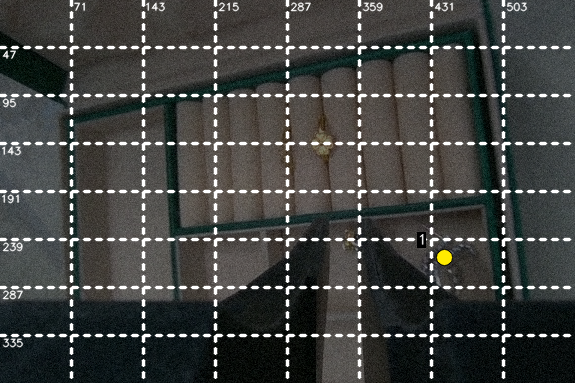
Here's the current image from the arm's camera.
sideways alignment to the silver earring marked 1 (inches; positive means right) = 1.7
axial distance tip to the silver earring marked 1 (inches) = 0.2
